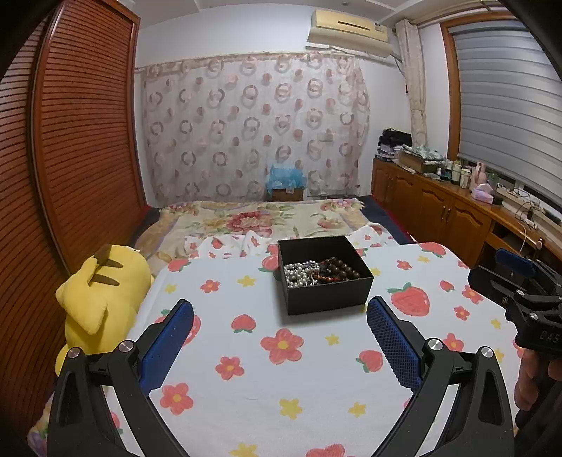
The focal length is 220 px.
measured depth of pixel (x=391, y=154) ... 1.865m
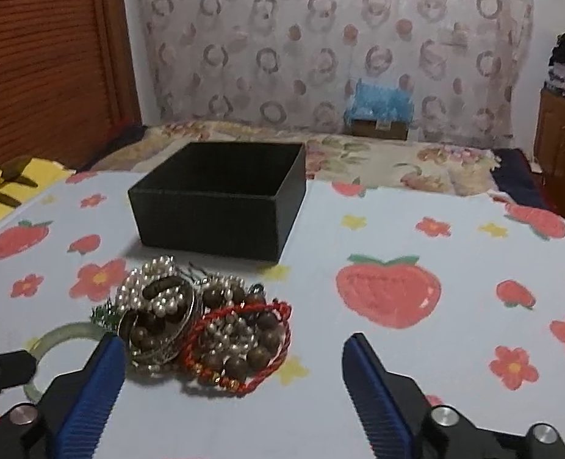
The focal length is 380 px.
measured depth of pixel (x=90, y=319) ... 0.243m
